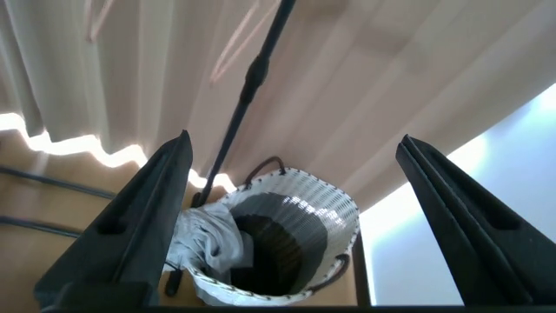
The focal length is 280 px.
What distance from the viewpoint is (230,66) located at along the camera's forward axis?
784 millimetres

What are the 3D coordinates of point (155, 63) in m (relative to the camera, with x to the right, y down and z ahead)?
(-0.334, -0.260, 0.771)

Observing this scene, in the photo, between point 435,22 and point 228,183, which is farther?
point 228,183

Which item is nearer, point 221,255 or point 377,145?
point 221,255

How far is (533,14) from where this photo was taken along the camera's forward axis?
0.635 m

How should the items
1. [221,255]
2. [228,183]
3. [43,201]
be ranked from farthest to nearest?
[228,183], [43,201], [221,255]

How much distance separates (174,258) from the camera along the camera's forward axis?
0.583m

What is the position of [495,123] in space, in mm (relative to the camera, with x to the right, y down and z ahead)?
(668, -110, 857)

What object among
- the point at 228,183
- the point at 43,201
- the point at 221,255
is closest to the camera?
the point at 221,255

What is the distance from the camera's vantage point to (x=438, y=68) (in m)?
0.783

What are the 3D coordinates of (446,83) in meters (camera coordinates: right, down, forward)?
(0.487, -0.215, 0.805)

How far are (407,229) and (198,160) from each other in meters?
0.836

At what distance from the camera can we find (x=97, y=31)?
2.250ft

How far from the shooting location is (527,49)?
68.6cm

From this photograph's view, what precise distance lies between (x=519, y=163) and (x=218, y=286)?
881 mm

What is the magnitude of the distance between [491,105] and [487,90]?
0.183 ft

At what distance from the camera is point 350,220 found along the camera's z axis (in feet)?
2.785

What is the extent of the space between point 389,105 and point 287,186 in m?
0.415

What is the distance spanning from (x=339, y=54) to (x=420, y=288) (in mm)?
795

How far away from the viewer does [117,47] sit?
0.725 m

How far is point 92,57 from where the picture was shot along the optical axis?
74.6 cm

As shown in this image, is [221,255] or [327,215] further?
[327,215]

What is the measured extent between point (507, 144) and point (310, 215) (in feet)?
2.092
